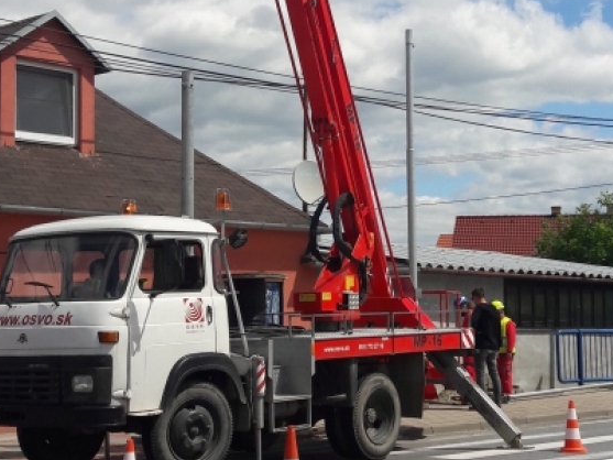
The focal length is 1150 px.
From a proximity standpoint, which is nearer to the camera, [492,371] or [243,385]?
[243,385]

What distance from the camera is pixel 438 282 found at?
78.8 feet

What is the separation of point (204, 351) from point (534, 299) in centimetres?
1773

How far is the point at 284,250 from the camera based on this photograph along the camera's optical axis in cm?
1953

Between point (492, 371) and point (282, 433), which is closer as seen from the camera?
point (282, 433)

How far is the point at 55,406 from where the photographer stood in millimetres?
10069

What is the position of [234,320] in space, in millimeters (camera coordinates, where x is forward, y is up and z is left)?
(11745, -927, 730)

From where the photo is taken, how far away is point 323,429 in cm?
1520

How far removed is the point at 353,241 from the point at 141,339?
434 centimetres

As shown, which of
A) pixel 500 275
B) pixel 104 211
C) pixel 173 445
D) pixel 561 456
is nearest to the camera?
pixel 173 445

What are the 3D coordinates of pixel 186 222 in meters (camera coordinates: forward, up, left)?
(11.26, 0.07, 1.18)

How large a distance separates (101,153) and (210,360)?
872 cm

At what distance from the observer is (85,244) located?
10.7m

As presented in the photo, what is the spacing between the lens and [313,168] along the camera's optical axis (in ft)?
45.5

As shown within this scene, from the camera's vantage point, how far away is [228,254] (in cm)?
1856

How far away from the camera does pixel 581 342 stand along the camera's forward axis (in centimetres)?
2286

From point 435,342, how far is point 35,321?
201 inches

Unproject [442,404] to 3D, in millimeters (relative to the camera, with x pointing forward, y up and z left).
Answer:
(18685, -2836, -2220)

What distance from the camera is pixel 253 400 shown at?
1126 centimetres

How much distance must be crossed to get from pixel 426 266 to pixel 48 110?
8.42 m

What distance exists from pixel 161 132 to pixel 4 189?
546cm

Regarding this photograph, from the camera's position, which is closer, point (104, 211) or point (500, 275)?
point (104, 211)

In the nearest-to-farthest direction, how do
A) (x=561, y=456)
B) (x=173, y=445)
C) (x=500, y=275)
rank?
1. (x=173, y=445)
2. (x=561, y=456)
3. (x=500, y=275)
